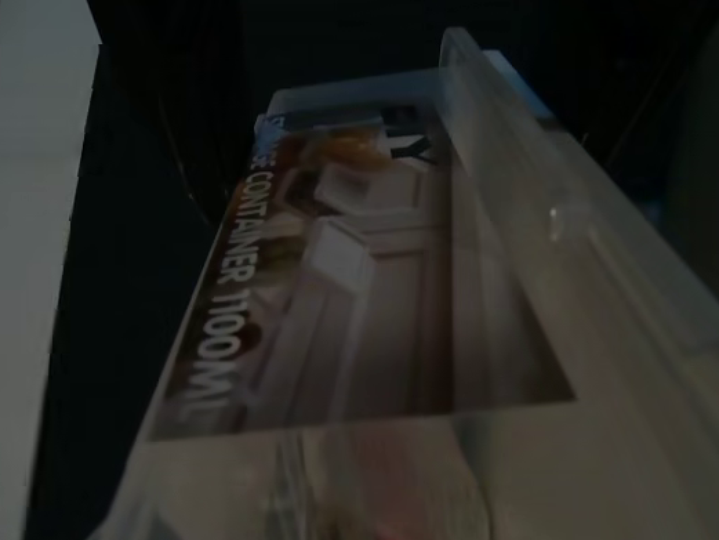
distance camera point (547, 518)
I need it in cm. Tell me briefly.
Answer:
7.3 cm, roughly.
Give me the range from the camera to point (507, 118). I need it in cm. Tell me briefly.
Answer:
Estimated at 8.4 cm.
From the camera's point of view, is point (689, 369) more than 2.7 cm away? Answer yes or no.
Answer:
yes
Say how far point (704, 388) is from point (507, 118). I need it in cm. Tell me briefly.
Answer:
4.4 cm or so.
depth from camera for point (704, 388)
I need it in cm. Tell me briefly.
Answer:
6.2 cm, roughly.
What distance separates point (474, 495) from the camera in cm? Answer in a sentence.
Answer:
Point (474, 495) sits about 7.5 cm away.
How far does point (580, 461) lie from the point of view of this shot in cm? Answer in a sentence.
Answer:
I'd say 7.6 cm.
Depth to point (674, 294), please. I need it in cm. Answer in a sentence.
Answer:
It's roughly 6.7 cm from the lens.
